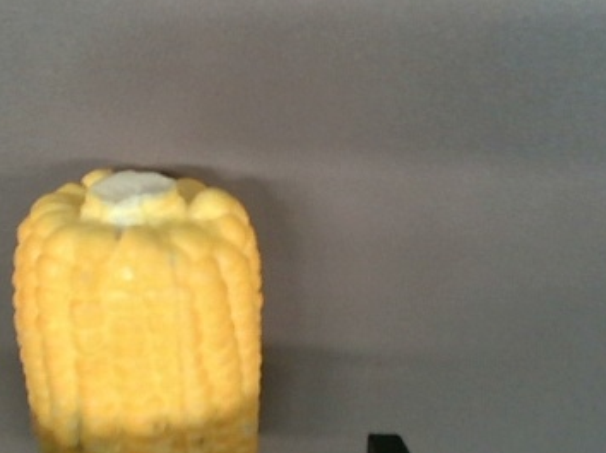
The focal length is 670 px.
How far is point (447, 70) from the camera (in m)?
0.141
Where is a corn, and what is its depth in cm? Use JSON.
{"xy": [141, 376], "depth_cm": 11.7}
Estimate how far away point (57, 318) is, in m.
0.117
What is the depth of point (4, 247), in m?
0.160
